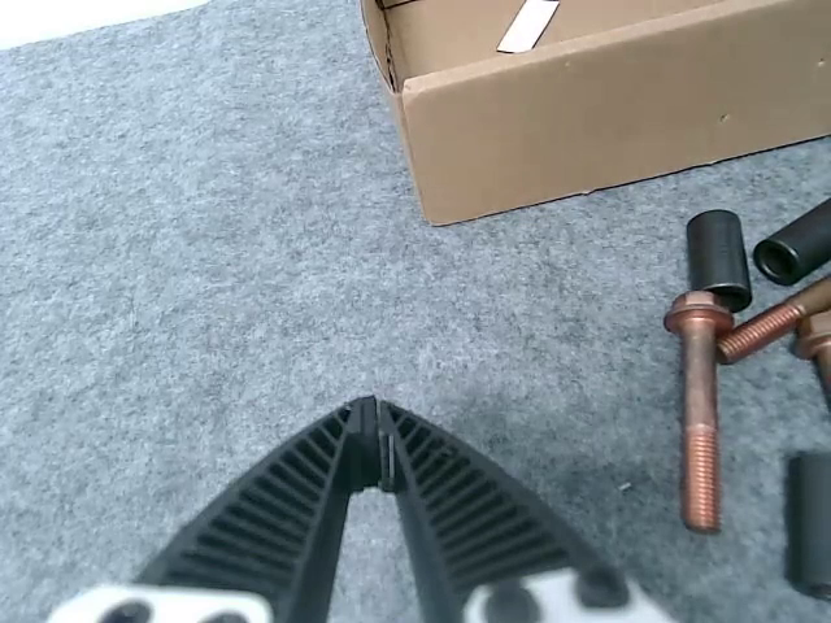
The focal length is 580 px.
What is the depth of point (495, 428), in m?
0.191
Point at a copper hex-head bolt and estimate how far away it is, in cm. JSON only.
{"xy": [696, 317], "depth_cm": 18.9}
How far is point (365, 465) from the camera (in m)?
0.119
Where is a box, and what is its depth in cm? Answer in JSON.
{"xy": [632, 90], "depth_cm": 20.1}
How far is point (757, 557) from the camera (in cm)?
16.0
